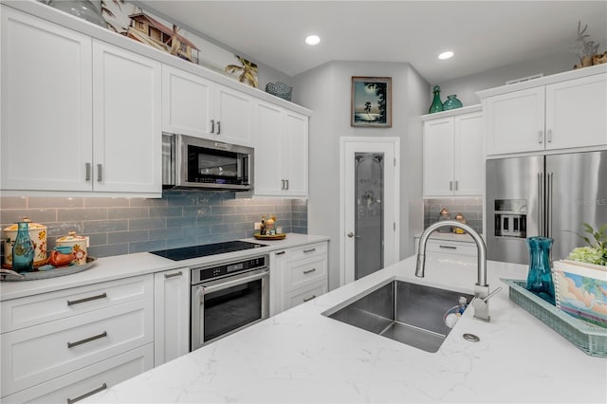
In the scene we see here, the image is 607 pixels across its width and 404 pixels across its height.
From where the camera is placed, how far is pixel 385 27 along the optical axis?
2619mm

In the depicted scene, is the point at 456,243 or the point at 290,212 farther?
the point at 290,212

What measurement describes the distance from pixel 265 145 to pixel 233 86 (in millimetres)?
621

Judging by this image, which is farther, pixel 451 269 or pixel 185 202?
pixel 185 202

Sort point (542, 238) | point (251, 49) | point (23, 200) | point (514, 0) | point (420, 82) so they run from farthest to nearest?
point (420, 82) > point (251, 49) > point (514, 0) > point (23, 200) > point (542, 238)

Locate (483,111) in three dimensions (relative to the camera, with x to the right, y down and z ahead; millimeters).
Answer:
(1841, -928, 2898)

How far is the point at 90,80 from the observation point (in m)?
1.71

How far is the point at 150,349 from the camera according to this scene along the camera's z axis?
173cm

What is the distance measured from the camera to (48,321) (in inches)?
53.6

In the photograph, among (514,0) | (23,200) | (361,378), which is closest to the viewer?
(361,378)

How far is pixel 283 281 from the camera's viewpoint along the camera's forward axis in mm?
2611

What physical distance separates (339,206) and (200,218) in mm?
1487

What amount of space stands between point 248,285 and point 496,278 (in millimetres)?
1702

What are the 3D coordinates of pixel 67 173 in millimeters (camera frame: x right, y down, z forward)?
(-1365, -168, 1639)

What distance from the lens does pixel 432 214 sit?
3.86 metres

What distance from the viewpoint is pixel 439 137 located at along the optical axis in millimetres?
3451

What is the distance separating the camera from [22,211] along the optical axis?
1.69 meters

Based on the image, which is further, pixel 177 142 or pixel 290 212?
pixel 290 212

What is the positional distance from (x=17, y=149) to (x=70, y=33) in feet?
2.41

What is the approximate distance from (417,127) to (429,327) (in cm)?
272

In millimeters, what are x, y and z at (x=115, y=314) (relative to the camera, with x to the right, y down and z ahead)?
(-1046, 624, 1571)

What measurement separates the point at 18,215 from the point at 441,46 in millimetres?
3748

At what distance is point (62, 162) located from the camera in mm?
1617
